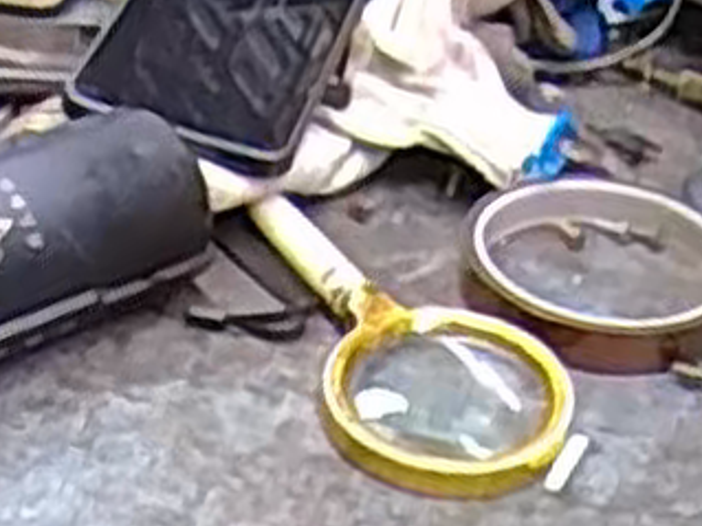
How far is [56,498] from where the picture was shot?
1.469 feet

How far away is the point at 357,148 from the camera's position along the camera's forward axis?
0.588 metres

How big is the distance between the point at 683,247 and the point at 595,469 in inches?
4.62

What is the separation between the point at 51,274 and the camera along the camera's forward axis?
0.478m

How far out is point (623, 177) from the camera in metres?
0.604

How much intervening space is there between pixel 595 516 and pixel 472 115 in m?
0.171

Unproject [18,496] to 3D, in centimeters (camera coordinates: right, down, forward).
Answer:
(-8.7, 6.1, 44.8)

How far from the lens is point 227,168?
1.790 feet

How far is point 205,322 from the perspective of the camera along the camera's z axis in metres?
0.517

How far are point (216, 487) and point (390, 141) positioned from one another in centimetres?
17.3

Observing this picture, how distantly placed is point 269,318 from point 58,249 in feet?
0.237

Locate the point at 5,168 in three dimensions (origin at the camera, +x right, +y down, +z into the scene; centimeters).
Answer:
(-9.9, -2.7, 48.9)

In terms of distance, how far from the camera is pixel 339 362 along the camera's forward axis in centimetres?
49.1

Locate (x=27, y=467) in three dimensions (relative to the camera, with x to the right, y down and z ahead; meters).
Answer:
(-0.087, 0.055, 0.458)

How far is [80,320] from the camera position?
498 mm

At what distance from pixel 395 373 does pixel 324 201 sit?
97 mm

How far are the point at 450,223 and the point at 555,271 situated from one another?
41 mm

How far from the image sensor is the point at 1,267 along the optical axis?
471 mm
